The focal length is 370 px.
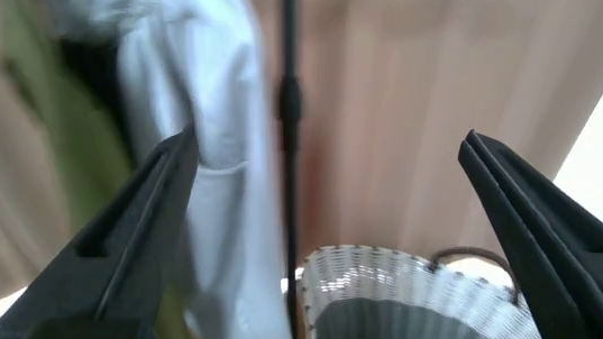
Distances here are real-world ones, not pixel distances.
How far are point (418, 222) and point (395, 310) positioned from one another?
1.319ft

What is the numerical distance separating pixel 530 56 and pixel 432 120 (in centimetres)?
24.2

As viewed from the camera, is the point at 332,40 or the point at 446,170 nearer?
the point at 332,40

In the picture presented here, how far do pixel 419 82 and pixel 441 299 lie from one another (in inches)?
17.79

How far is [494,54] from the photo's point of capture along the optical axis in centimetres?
76.2

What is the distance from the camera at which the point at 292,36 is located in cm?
36.3

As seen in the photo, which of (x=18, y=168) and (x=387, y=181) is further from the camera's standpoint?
(x=387, y=181)

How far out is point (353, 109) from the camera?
78.9 centimetres

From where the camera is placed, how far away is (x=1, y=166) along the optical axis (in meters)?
0.667

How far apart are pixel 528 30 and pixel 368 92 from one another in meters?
0.353

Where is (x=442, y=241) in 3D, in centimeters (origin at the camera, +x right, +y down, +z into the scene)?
(46.6, 23.9, 119.6)

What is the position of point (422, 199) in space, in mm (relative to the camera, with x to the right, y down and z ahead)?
(344, 84, 1030)

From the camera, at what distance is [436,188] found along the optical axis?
3.308 ft

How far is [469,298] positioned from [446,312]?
0.199ft

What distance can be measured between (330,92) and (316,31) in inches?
5.34

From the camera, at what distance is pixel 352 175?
36.02 inches

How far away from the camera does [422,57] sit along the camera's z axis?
0.745m

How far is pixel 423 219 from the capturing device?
1.095 m

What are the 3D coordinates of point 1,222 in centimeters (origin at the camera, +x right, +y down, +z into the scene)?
(-61.9, 11.0, 74.2)

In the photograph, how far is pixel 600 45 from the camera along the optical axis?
73.8 centimetres
